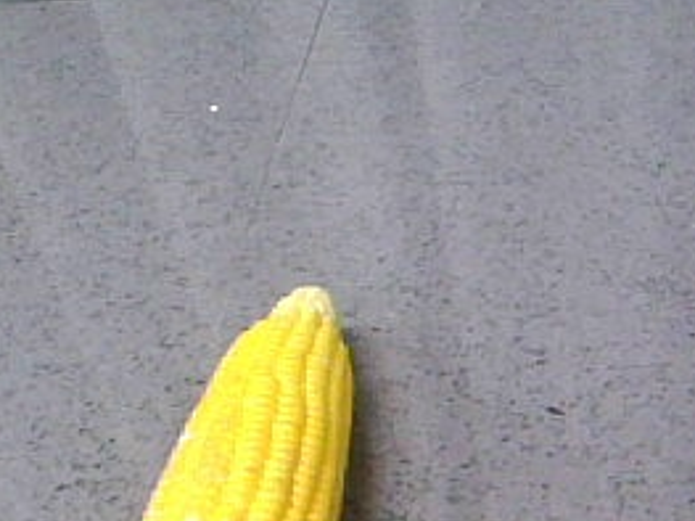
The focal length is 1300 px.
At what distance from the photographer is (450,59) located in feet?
2.05

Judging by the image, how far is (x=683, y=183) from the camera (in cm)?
50.5

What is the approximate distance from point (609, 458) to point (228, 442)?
0.380 ft

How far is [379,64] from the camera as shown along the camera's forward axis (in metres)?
0.63

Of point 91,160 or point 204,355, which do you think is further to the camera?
point 91,160

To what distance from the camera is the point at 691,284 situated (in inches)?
17.77

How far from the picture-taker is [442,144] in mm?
560

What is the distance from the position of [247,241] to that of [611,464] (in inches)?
7.59

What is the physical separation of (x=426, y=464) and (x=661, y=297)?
110 millimetres

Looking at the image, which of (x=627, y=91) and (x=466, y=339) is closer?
(x=466, y=339)

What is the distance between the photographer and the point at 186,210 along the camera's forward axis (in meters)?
0.55

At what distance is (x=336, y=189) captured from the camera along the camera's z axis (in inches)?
21.37

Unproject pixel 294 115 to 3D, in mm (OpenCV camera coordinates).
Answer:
(-24, -66, 603)

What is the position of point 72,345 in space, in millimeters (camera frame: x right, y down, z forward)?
(-97, 30, 483)

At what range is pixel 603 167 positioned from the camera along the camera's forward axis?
20.60 inches

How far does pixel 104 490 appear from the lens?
41.7cm

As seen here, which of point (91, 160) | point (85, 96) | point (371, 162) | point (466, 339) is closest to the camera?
point (466, 339)

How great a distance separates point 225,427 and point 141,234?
19.1 centimetres

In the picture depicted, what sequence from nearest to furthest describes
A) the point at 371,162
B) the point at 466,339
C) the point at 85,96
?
the point at 466,339
the point at 371,162
the point at 85,96

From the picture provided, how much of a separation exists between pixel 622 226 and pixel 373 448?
5.63 inches

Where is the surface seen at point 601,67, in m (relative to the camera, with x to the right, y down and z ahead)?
(0.117, -0.089, 0.594)

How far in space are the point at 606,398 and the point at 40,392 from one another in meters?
0.19
